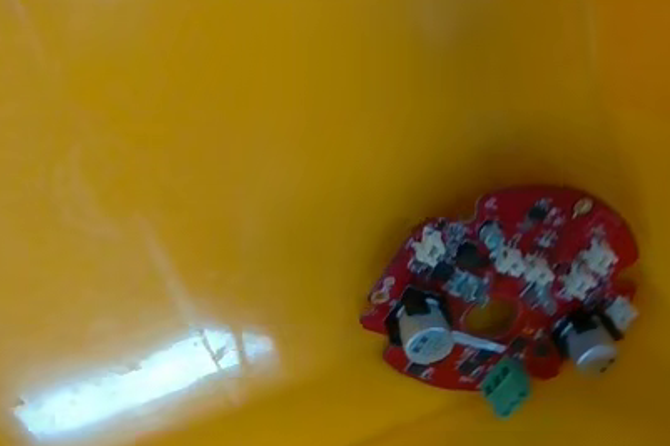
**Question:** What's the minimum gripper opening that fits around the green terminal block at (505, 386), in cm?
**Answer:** 1.7 cm, roughly.

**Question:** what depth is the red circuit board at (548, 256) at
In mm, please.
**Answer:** It's 211 mm away.

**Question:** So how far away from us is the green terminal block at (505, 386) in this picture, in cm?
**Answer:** I'd say 23.4 cm.

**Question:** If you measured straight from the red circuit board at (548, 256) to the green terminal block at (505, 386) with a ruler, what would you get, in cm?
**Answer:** It comes to 5.4 cm.

